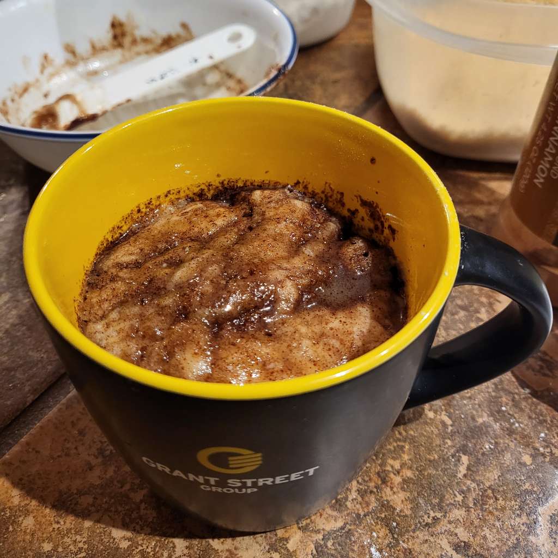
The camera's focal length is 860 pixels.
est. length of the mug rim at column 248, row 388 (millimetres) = 88
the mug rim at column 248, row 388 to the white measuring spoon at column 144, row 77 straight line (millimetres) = 213
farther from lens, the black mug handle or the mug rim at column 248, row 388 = black mug handle
